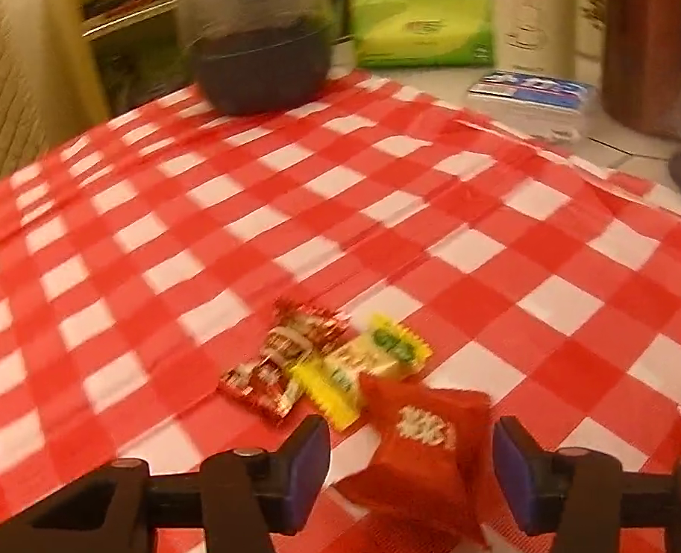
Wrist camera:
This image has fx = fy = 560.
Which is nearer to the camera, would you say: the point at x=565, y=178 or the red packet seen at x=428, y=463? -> red packet seen at x=428, y=463
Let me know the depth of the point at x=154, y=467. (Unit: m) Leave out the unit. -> 0.195
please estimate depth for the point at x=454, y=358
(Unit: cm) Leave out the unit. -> 21.4
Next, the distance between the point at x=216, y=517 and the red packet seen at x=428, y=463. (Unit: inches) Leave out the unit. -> 3.0
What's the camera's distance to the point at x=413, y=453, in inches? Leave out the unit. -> 5.6
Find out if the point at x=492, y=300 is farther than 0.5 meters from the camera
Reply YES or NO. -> NO
